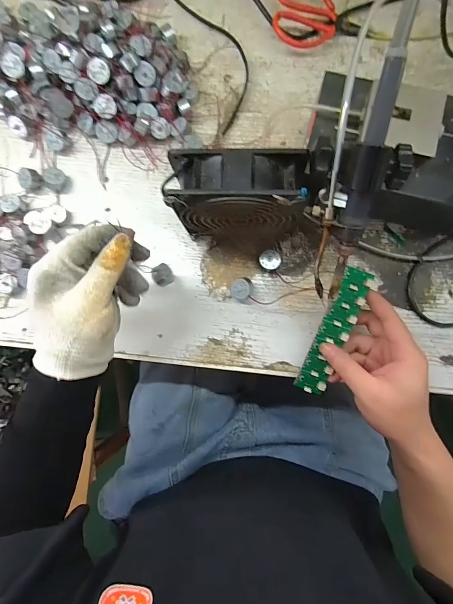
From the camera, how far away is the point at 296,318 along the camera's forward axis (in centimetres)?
35.9

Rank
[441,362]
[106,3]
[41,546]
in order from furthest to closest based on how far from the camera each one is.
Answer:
[106,3] > [441,362] > [41,546]

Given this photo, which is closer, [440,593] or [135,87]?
[440,593]

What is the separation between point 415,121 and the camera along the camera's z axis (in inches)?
10.83

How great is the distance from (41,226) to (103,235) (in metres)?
0.152

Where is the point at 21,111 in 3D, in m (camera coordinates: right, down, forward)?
(-0.248, -0.230, 0.378)

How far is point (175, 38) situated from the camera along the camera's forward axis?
0.386m

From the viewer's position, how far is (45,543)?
0.279 metres

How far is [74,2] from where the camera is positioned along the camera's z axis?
1.254ft

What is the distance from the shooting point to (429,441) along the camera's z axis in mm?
289

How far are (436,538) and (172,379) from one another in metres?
0.335

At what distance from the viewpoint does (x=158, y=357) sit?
14.26 inches

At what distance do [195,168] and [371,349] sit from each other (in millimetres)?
249

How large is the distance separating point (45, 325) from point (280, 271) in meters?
0.242

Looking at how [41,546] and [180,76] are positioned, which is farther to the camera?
[180,76]

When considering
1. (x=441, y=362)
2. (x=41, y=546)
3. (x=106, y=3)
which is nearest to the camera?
(x=41, y=546)

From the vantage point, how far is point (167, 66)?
38.0 cm

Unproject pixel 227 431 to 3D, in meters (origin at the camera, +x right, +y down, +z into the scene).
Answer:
(0.001, 0.176, 0.430)

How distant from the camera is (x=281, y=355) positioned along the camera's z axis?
0.357 meters

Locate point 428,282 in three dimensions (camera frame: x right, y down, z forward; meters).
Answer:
(0.231, -0.022, 0.353)

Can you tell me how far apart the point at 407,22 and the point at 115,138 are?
0.314 meters

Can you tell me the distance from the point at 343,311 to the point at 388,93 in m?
0.185

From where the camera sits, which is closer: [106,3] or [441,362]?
[441,362]
